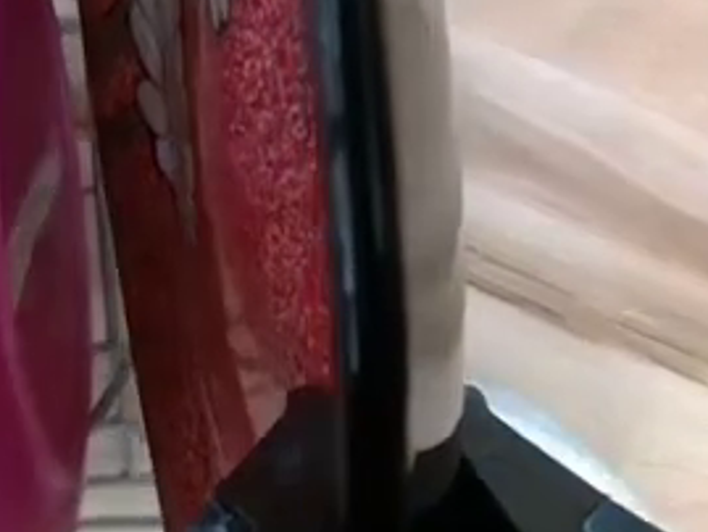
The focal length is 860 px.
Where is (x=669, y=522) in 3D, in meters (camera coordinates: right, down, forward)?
(0.113, 0.093, 0.312)

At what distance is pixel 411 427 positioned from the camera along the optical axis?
7.7 cm

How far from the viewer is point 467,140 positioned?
0.979ft

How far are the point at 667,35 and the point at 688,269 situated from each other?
81mm

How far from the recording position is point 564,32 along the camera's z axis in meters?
0.30

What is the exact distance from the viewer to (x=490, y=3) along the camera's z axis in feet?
0.97

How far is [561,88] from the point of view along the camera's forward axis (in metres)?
0.30

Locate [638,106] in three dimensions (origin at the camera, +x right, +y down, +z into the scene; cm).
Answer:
(9.7, -5.5, 29.8)

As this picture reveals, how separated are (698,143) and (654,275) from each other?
47 millimetres

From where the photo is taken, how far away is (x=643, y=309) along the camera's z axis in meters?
0.30

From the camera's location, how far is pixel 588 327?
0.30m

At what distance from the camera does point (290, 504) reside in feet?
0.23

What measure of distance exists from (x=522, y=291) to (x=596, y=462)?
68mm

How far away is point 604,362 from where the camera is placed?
0.31 meters

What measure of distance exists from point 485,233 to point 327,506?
0.24 metres

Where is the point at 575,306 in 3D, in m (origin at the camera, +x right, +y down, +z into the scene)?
(0.077, 0.014, 0.304)
